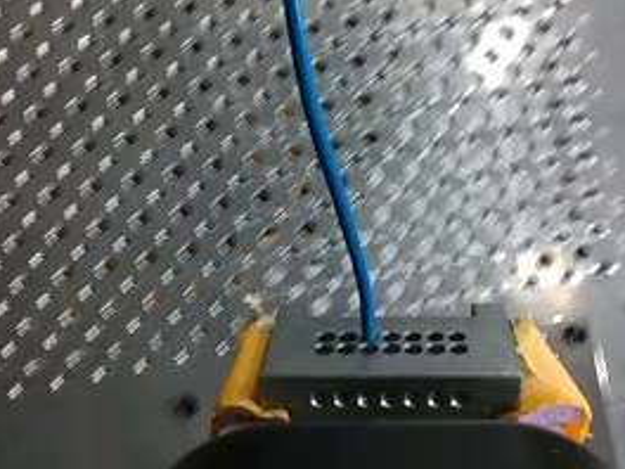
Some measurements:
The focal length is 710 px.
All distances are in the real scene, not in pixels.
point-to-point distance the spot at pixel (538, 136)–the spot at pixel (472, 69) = 49 mm.
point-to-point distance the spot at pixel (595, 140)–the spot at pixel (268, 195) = 175 mm.
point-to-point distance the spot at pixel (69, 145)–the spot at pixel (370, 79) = 153 mm.
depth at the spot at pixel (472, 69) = 368 mm.
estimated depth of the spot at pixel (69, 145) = 365 mm.
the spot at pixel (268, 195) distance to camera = 366 mm.
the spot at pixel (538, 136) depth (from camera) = 367 mm.
